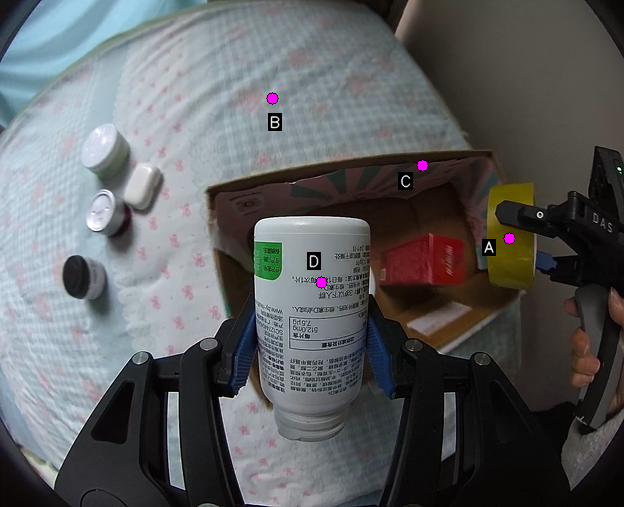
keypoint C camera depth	20.9 cm.
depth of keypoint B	28.9 cm.
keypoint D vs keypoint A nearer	Keypoint D.
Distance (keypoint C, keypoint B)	22.0 cm.
